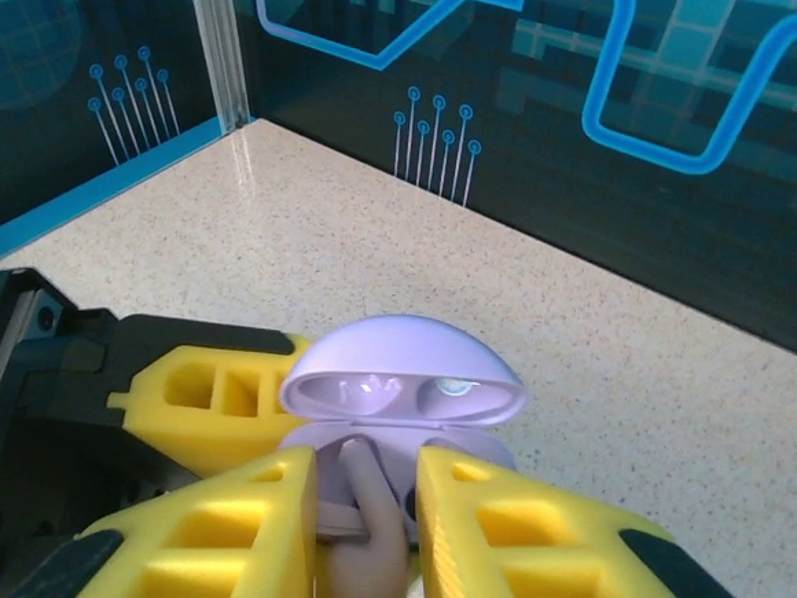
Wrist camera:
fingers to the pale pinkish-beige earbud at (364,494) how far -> Approx. 0.6 cm.
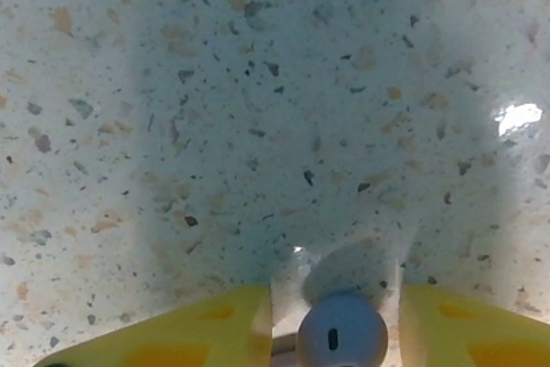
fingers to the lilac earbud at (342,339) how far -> Approx. 0.9 cm.
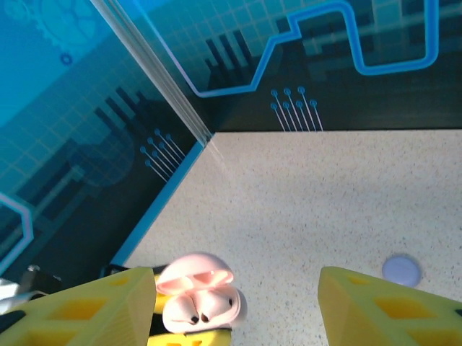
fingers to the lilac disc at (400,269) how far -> Approx. 41.7 cm.
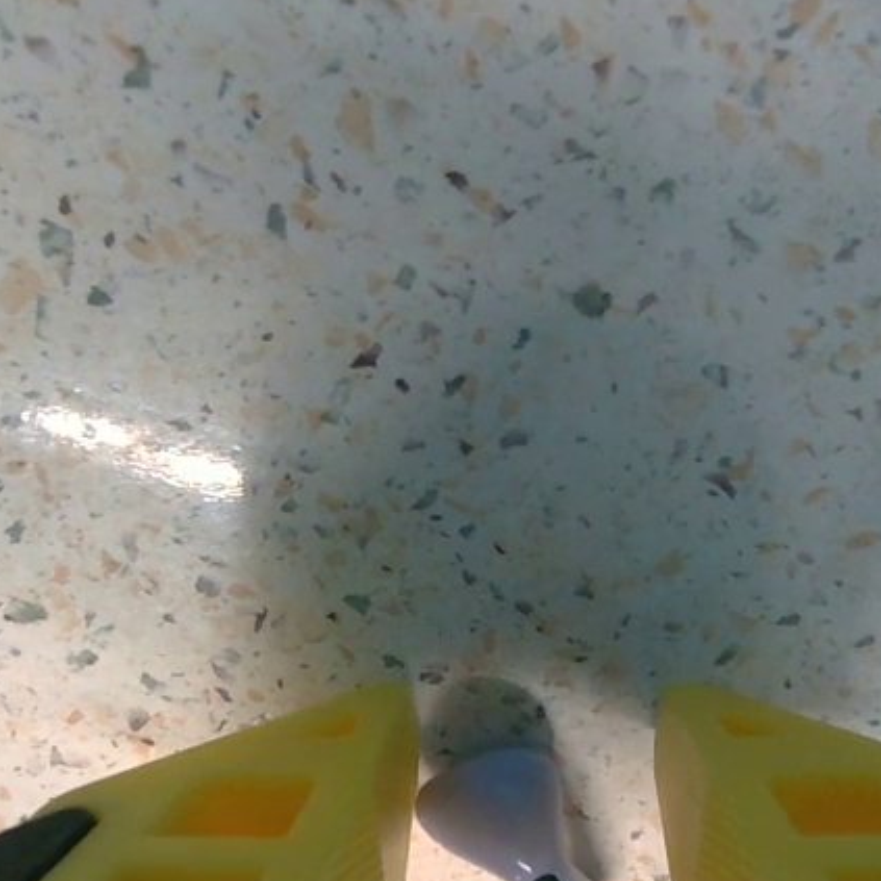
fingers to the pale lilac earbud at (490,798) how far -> Approx. 0.9 cm.
